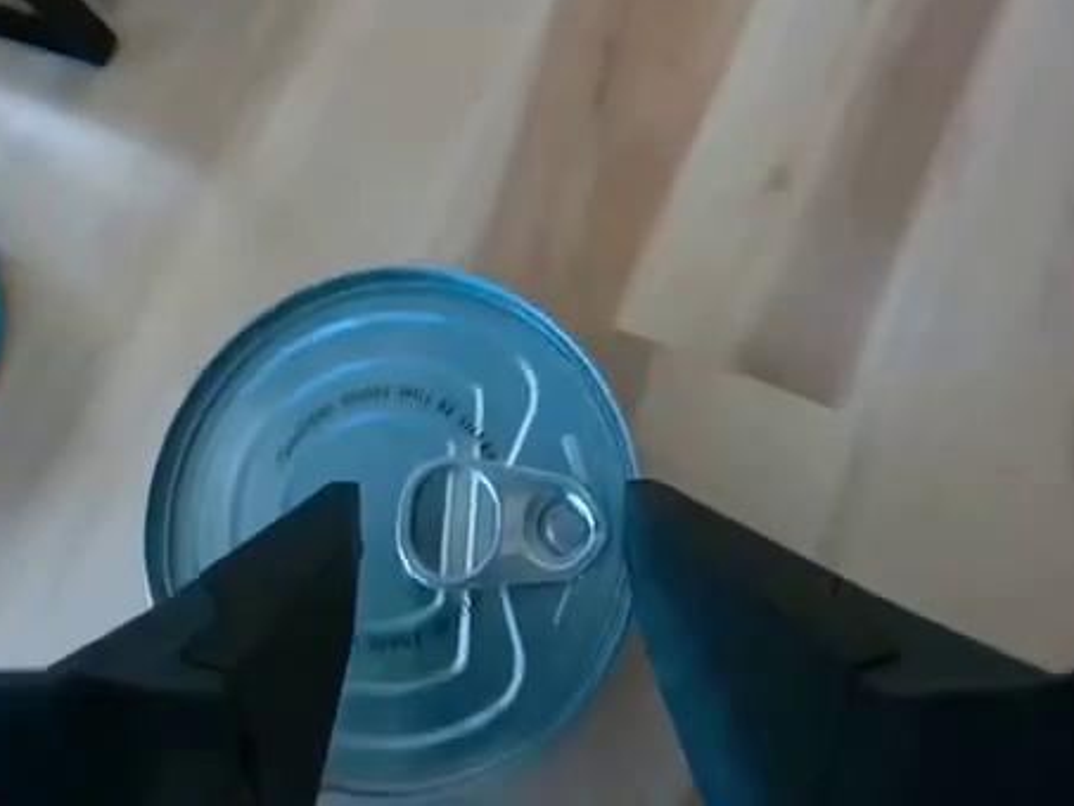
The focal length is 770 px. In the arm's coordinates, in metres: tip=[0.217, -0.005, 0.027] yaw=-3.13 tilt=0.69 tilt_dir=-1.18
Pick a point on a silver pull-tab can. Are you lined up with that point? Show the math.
Silver pull-tab can: at (390, 510)
Going straight down, the gripper lands at: (510, 523)
Offset right in the image ≈ -0.020 m
Offset up in the image ≈ 0.003 m
Image right, in the arm's axes = (cos(yaw), sin(yaw)) = (cos(-3.13), sin(-3.13)) = (-1.000, -0.012)
Image up, in the arm's axes = (-sin(yaw), cos(yaw)) = (0.012, -1.000)
Move = offset right × image right + offset up × image up = -0.020 × (-1.000, -0.012) + 0.003 × (0.012, -1.000) = (0.020, -0.003) m
Target = tip + move = (0.217, -0.005) + (0.020, -0.003) = (0.237, -0.008) m
Distance to move = √(0.020² + (-0.003)²) = 0.02022 m
Lined up (within 0.02 m)? 0.02022 ≥ 0.02, so no
